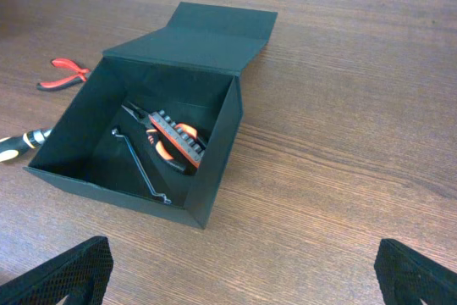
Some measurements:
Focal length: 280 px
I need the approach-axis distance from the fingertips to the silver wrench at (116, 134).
302 mm.
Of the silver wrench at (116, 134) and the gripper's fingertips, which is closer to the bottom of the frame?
The gripper's fingertips.
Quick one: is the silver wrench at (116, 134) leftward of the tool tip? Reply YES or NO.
YES
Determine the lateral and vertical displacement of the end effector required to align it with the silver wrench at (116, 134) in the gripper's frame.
188 mm left; 72 mm down.
